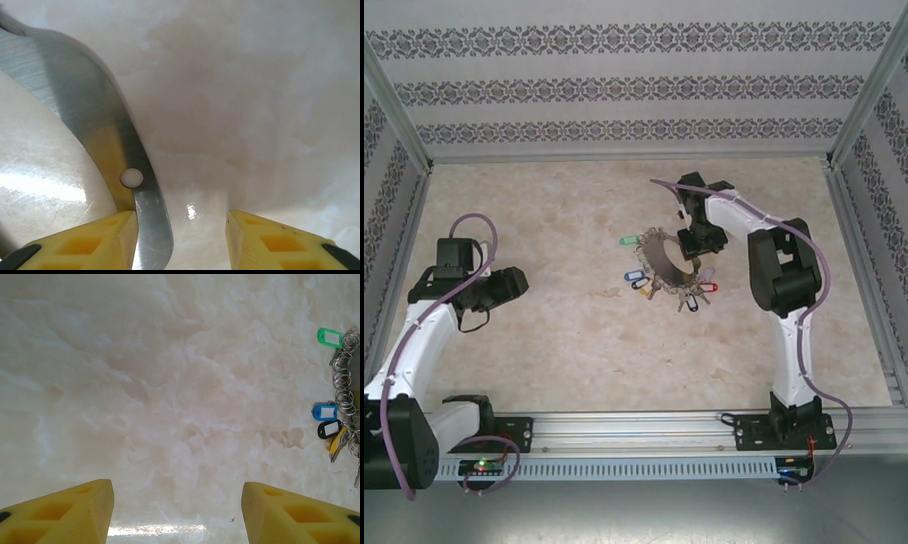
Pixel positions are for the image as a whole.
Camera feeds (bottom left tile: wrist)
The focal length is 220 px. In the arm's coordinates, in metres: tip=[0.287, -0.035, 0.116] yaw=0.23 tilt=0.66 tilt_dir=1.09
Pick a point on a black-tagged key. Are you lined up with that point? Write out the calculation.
Black-tagged key: pixel (329, 430)
Where the gripper would land, going straight down: (122, 454)
Offset right in the picture ≈ 0.287 m
Offset up in the picture ≈ 0.015 m
Picture right, in the arm's axes = (cos(yaw), sin(yaw)) = (cos(0.23), sin(0.23)) = (0.974, 0.228)
Picture up, in the arm's axes = (-sin(yaw), cos(yaw)) = (-0.228, 0.974)
Move = offset right * picture right + offset up * picture up = 0.287 * (0.974, 0.228) + 0.015 * (-0.228, 0.974) = (0.276, 0.080) m
Goal = tip + move = (0.287, -0.035) + (0.276, 0.080) = (0.563, 0.045) m
Distance to move = sqrt(0.276^2 + 0.080^2) = 0.287 m
Lined up (within 0.02 m)? 0.287 >= 0.02, so no
